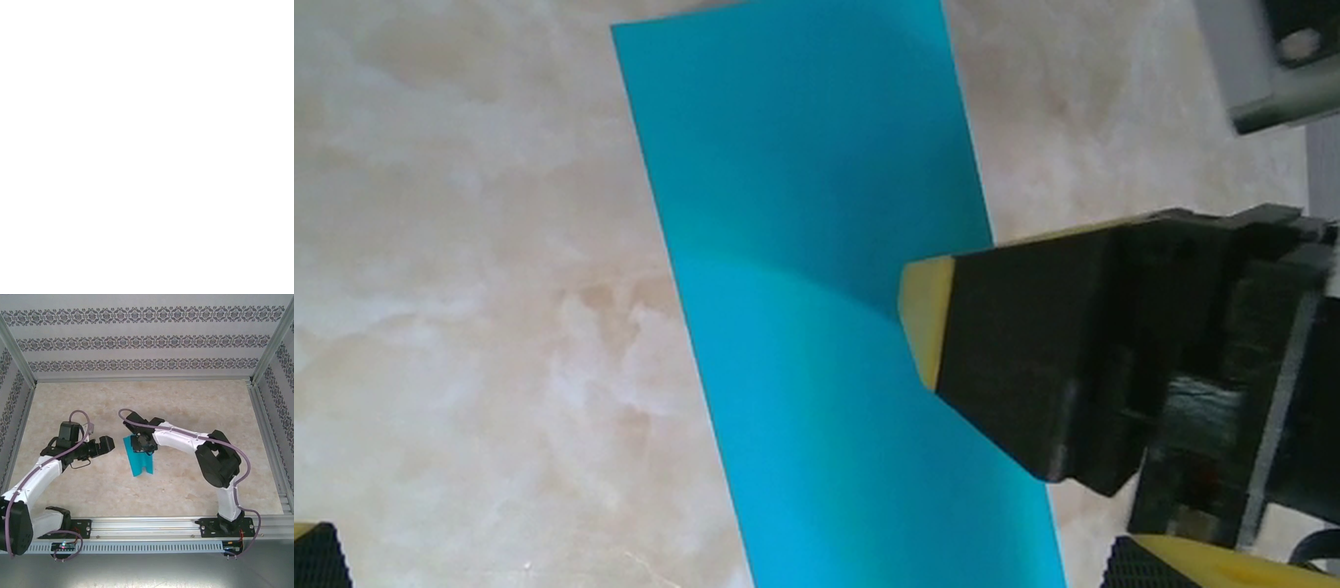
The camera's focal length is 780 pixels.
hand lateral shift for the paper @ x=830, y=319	right: 0.033m
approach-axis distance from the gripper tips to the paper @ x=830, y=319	0.145m
